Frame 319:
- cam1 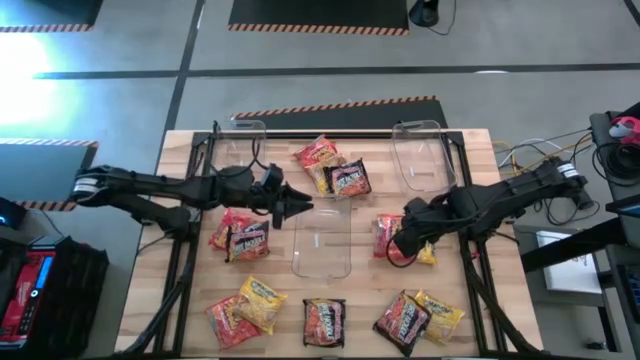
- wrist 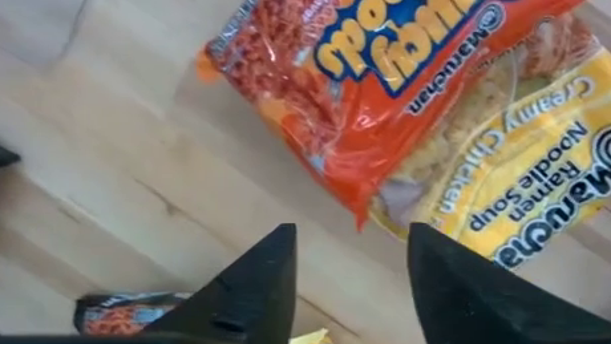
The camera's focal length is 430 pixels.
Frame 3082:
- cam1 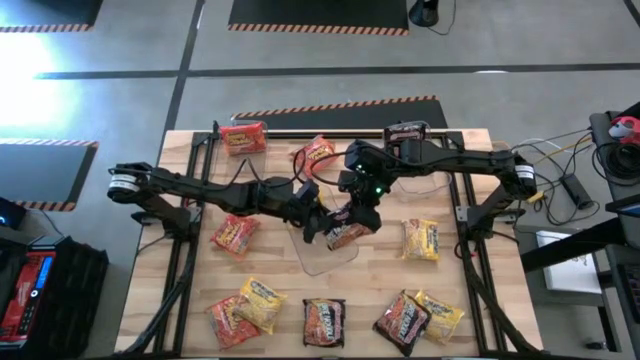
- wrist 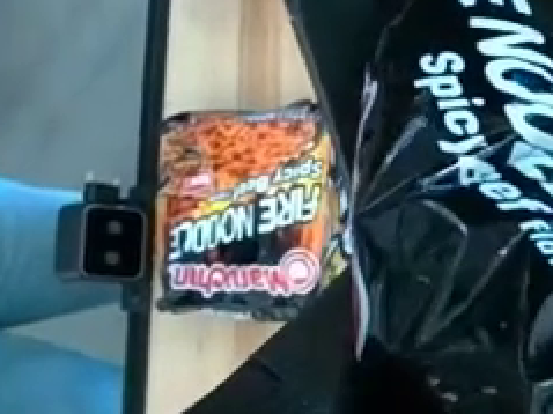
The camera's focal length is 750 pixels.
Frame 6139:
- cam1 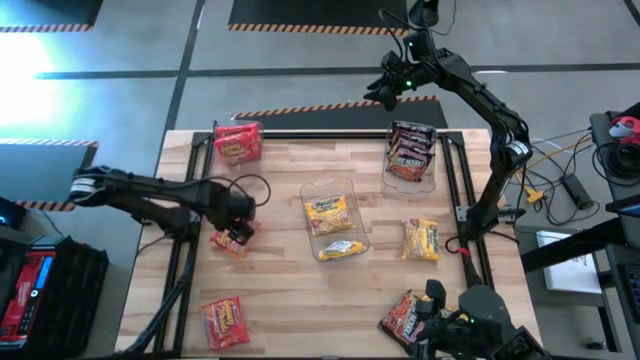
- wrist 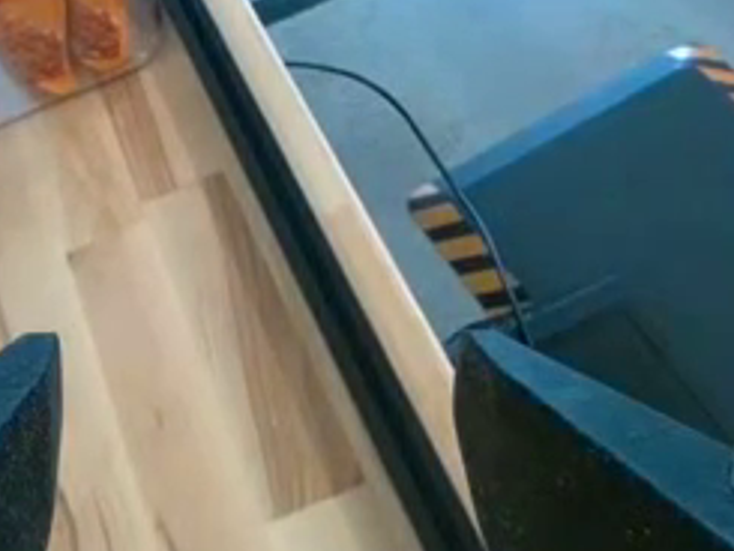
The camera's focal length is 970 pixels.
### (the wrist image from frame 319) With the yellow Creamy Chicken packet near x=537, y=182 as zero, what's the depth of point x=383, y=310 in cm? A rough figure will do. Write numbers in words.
Seven centimetres.

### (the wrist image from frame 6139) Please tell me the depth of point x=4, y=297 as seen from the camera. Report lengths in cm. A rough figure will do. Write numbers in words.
Forty-six centimetres.

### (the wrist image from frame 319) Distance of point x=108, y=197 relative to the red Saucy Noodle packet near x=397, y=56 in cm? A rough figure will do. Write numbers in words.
Twenty-one centimetres.

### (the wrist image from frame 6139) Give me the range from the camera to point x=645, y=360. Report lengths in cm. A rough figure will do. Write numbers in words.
One hundred twenty-four centimetres.

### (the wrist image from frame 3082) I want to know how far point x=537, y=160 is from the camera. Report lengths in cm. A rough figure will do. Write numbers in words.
Eight centimetres.

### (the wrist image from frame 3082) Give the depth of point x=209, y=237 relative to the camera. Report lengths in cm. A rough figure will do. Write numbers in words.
Forty-two centimetres.

